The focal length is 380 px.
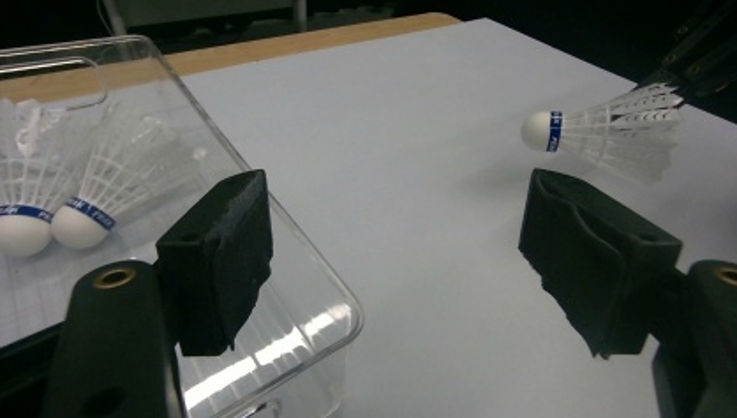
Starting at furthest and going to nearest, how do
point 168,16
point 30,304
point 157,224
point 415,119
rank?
1. point 168,16
2. point 415,119
3. point 157,224
4. point 30,304

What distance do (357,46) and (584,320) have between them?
46.5 centimetres

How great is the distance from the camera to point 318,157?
0.31 metres

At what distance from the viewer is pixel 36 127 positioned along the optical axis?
21.0cm

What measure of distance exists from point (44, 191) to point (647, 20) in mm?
884

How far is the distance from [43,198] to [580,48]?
924mm

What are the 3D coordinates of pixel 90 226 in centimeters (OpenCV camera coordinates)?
(-15.0, 1.0, 20.6)

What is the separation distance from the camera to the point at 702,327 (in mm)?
60

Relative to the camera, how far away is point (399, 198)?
0.28 m

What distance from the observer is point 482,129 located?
1.221 feet

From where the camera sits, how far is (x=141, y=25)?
1.52m

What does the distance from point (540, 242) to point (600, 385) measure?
0.15 metres

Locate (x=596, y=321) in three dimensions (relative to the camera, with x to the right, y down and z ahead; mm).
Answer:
(48, 24, 80)

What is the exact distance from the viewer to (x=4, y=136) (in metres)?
0.21

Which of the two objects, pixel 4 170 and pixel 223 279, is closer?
pixel 223 279

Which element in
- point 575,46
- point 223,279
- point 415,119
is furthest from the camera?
point 575,46

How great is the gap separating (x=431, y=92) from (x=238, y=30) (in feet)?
6.56

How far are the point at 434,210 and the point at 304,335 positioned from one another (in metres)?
0.13

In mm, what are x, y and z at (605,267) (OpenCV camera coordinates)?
(48, 12, 77)

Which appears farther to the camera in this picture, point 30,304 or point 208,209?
point 30,304

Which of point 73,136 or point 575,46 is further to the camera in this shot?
point 575,46

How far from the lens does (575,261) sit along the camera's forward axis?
0.09 m

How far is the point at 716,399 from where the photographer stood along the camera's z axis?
5.2 cm
